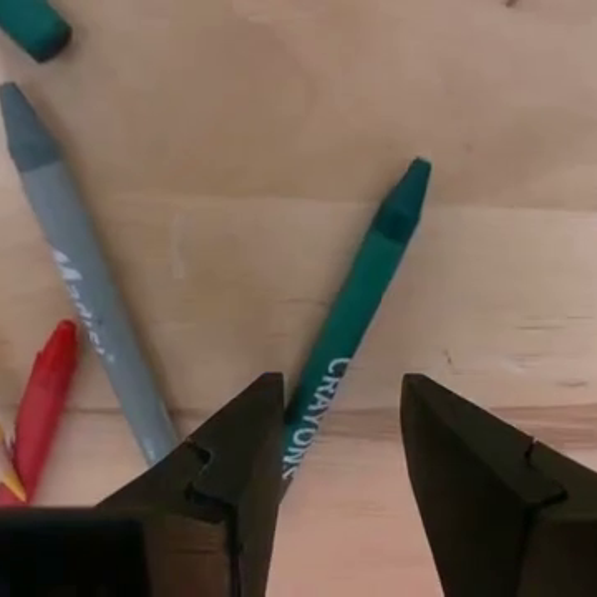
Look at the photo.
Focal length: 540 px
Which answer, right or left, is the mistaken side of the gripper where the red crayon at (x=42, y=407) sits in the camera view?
Right
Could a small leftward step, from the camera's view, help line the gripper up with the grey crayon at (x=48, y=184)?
Yes
